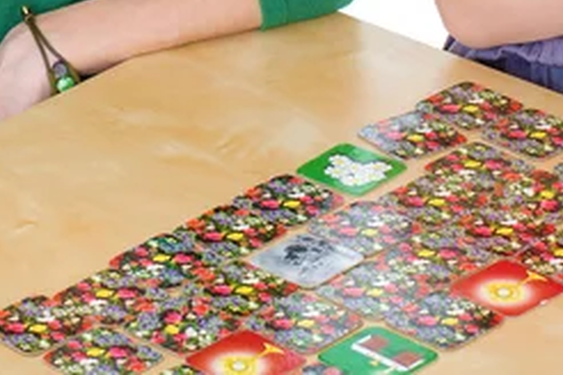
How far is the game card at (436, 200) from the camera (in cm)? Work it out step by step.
Endpoints: (388, 195), (496, 198)
Real size ≈ 6.0 cm
Apparent size = √((496 − 388)² + (198 − 195)²) = 108 px
Focal length ≈ 3700 px
Distance from the camera = focal length × real size / apparent size = 3700 × 6.0 / 108 = 205.6 cm
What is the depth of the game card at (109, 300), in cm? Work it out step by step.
Endpoints: (74, 314), (140, 280)
Real size ≈ 4.0 cm
Apparent size = √((140 − 74)² + (314 − 280)²) = 74 px
Distance from the camera = focal length × real size / apparent size = 3700 × 4.0 / 74 = 200.0 cm
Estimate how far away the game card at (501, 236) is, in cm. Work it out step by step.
Endpoints: (462, 231), (553, 228)
Real size ≈ 5.0 cm
Apparent size = √((553 − 462)² + (231 − 228)²) = 91 px
Distance from the camera = focal length × real size / apparent size = 3700 × 5.0 / 91 = 203.3 cm
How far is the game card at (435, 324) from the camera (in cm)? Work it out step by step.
Endpoints: (384, 314), (500, 321)
Real size ≈ 6.1 cm
Apparent size = √((500 − 384)² + (321 − 314)²) = 116 px
Distance from the camera = focal length × real size / apparent size = 3700 × 6.1 / 116 = 194.6 cm
